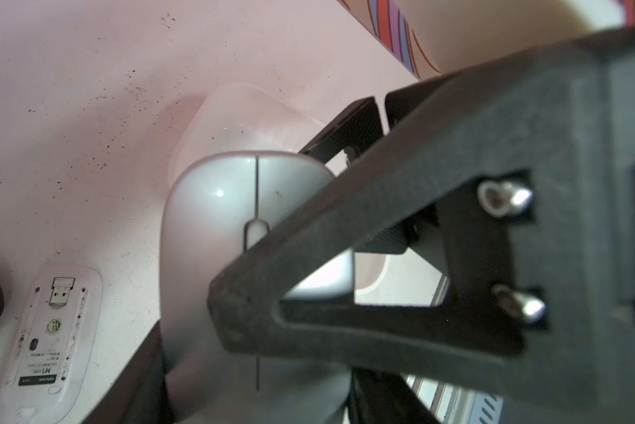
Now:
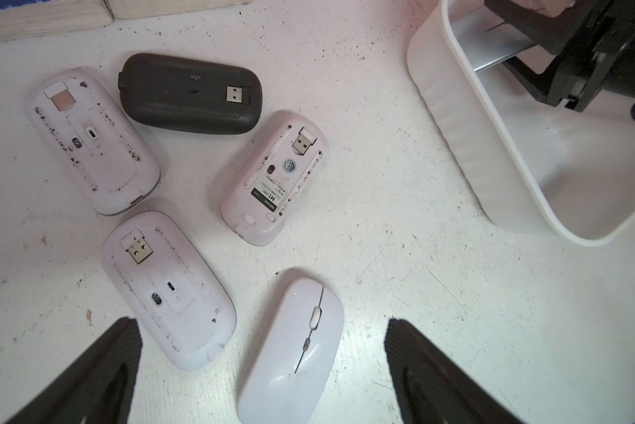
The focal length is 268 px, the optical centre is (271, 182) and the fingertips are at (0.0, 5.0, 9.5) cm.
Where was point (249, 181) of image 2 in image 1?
[11, 376]
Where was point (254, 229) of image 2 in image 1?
[40, 416]
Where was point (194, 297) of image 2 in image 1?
out of view
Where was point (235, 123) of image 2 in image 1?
out of view
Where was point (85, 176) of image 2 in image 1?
out of view
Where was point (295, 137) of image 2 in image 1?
[49, 293]
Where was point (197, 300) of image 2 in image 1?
out of view
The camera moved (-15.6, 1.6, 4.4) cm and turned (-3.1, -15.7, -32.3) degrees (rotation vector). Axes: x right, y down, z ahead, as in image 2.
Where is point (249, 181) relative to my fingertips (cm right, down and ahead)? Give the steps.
In image 1: (11, 376)
Lens distortion: small
With the camera's turn undone = (11, 376) rotated by (3.1, 15.7, 32.3) degrees = (85, 206)
Parallax in x = 85 - 249 = -164 px
Pixels from centre = 85 - 271 = -186 px
Depth = (focal length * move right - pixels from centre * move ahead) / parallax = (268 * (-15.6) - (-186) * 4.4) / (-164) = (-4180.8 - (-818.4)) / (-164) = -3362.4 / (-164) = 20.5 cm
Right of the camera = (x - centre x) * depth / focal length = (249 - 271) * 20.5 / 268 = -1.7 cm
Down from the camera = (y - centre y) * depth / focal length = (181 - 182) * 20.5 / 268 = -0.1 cm
From the fingertips = (right, down, depth) - fingertips = (-1.7, -0.1, 20.5) - (0.0, 5.0, 9.5) = (-1.7, -5.1, 11.0) cm
Would closing now pinch that exact spot? no
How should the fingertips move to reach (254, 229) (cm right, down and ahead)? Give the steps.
In image 1: (40, 416)
Lens distortion: small
With the camera's turn undone = (40, 416) rotated by (3.1, 15.7, 32.3) degrees = (86, 245)
Parallax in x = 86 - 254 = -168 px
Pixels from centre = 86 - 271 = -185 px
Depth = (focal length * move right - pixels from centre * move ahead) / parallax = (268 * (-15.6) - (-185) * 4.4) / (-168) = (-4180.8 - (-814)) / (-168) = -3366.8 / (-168) = 20.0 cm
Right of the camera ≈ -1.2 cm
Down from the camera ≈ 3.3 cm
From the fingertips = (right, down, depth) - fingertips = (-1.2, 3.3, 20.0) - (0.0, 5.0, 9.5) = (-1.2, -1.7, 10.5) cm
Would closing now pinch that exact spot? no
